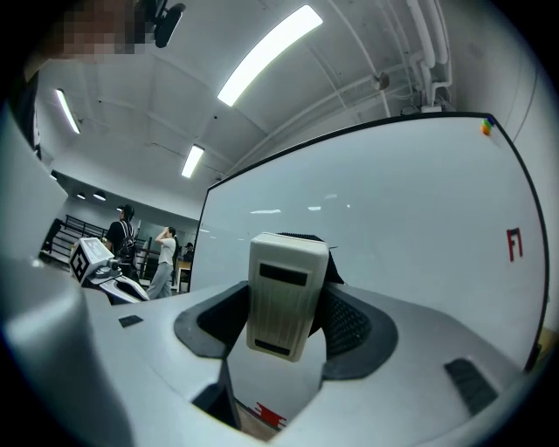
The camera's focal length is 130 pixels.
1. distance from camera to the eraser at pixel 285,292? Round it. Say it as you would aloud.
Three inches.
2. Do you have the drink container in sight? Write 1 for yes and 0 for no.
0
